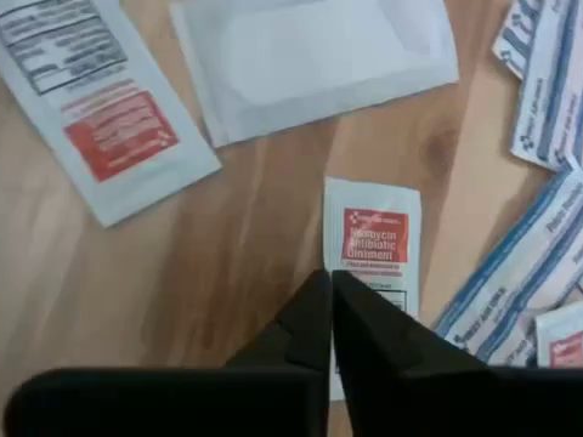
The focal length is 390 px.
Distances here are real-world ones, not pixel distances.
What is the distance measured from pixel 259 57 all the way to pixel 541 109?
0.107 metres

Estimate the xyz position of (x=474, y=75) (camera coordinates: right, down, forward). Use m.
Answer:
(0.064, -0.050, 0.136)

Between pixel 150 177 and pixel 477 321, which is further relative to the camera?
pixel 477 321

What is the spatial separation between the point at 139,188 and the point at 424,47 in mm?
100

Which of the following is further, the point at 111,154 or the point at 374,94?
the point at 374,94

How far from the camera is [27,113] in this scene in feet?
0.294

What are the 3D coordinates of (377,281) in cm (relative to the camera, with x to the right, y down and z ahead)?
(2.5, 1.9, 11.7)

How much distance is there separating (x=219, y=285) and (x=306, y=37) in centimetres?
7.5

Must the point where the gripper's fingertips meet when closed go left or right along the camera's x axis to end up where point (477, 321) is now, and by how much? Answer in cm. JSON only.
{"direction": "right", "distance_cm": 4.9}

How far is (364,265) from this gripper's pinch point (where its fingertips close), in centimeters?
1.4

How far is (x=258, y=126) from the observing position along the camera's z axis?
108 millimetres

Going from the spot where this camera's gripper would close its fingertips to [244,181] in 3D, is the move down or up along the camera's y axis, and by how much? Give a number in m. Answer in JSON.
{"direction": "up", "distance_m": 0.030}

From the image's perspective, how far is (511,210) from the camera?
13.7cm

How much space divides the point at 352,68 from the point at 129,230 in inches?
3.12

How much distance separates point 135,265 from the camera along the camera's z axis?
0.312 feet

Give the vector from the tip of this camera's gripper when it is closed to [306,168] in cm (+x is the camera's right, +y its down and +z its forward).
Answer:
(-0.7, -3.4, 0.3)

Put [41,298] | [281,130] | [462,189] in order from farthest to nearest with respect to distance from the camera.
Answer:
[462,189] → [281,130] → [41,298]

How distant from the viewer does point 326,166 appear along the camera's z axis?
11.4 centimetres

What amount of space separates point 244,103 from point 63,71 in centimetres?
4.4

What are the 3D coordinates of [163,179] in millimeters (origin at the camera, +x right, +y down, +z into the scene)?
(-32, -10, 99)

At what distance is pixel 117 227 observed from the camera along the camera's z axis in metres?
0.094

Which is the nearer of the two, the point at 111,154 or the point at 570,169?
the point at 111,154

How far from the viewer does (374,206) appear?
11.9 cm

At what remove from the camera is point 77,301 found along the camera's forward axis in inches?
3.55

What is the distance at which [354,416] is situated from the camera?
0.268 ft

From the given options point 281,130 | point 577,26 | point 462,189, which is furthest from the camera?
point 577,26
